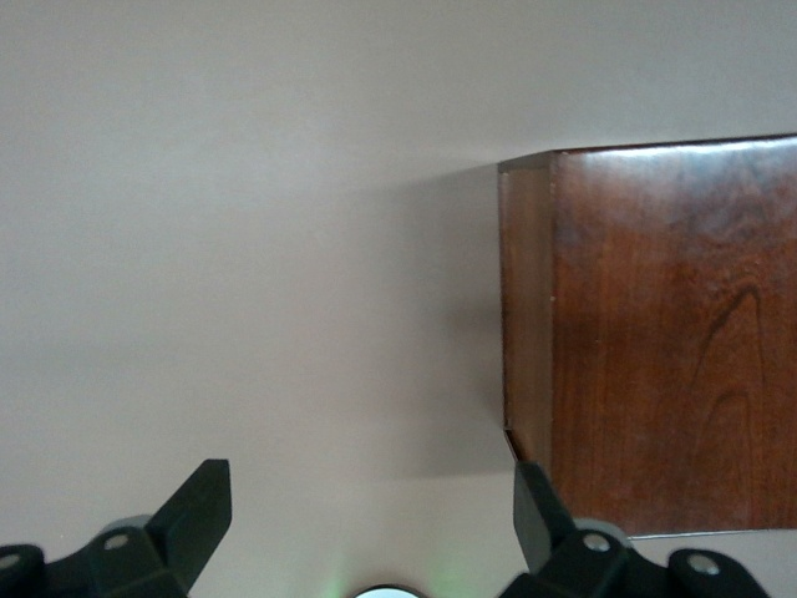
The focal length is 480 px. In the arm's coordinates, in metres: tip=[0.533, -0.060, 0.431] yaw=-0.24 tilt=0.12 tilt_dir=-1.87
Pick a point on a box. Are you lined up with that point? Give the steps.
Box: pixel (666, 330)
Spot straight below the gripper: (396, 281)
Gap right in the image ≈ 0.223 m
Gap up in the image ≈ -0.009 m
Image right, in the arm's axes = (cos(yaw), sin(yaw)) = (cos(-0.24), sin(-0.24)) = (0.971, -0.238)
Image up, in the arm's axes = (-sin(yaw), cos(yaw)) = (0.238, 0.971)
Move = gap right × image right + gap up × image up = 0.223 × (0.971, -0.238) + (-0.009) × (0.238, 0.971) = (0.214, -0.062) m
Goal = tip + move = (0.533, -0.060) + (0.214, -0.062) = (0.747, -0.122) m
Distance to move = √(0.214² + (-0.062)²) = 0.223 m
Lined up (within 0.02 m)? 0.223 ≥ 0.02, so no
